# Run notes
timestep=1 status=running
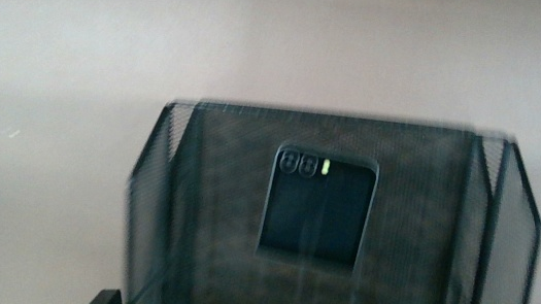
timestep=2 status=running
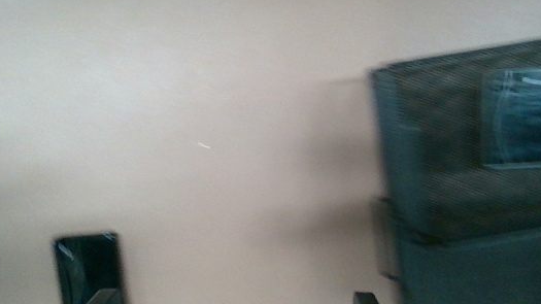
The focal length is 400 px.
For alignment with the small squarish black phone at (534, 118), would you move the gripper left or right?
right
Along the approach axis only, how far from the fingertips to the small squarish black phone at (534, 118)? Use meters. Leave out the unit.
0.190
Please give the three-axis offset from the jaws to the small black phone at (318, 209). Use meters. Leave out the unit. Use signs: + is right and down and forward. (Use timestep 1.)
[0.048, -0.009, 0.117]
